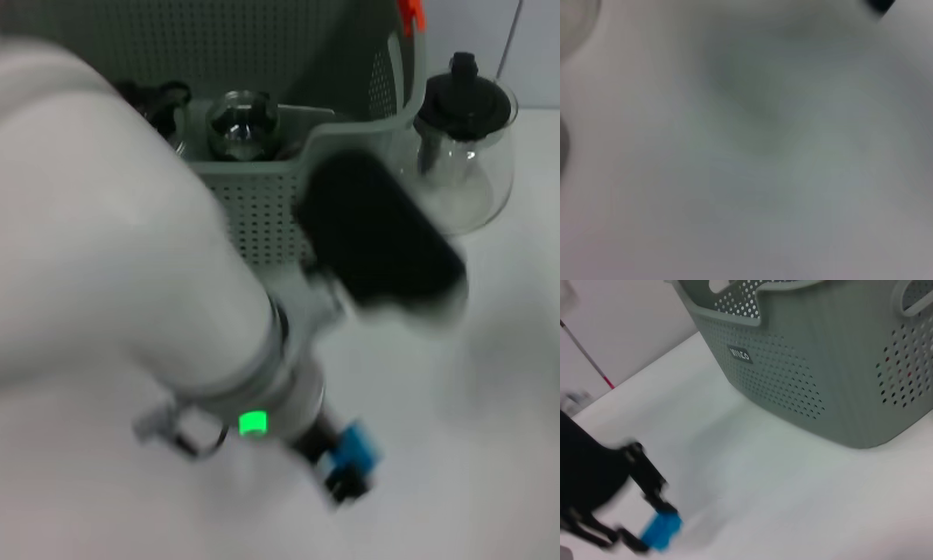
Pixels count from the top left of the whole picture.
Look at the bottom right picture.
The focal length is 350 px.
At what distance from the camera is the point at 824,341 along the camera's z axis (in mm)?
296

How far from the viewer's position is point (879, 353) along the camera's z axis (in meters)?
0.310

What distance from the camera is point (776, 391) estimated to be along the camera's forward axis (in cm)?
42.5

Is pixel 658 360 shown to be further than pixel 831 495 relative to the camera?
Yes

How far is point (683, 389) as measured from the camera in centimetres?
67.8

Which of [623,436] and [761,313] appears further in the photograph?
[623,436]

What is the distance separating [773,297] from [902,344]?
0.125m

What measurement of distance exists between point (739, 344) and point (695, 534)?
0.733 ft

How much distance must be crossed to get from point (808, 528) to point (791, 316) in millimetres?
196

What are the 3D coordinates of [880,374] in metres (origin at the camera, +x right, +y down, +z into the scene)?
(0.119, -0.043, 0.324)

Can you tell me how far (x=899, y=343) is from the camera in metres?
0.315

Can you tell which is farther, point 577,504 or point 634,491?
point 634,491

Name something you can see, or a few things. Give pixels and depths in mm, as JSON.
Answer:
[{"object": "block", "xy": [659, 531], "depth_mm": 336}, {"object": "storage bin", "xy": [821, 355], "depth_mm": 309}, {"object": "small black label", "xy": [739, 354], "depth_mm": 446}]

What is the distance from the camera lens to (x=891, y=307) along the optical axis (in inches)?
11.41

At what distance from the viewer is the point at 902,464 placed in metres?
0.350

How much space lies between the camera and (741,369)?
0.478 metres

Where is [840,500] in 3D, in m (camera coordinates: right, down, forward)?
(0.089, 0.077, 0.348)

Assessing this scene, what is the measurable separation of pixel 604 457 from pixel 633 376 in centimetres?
58.3
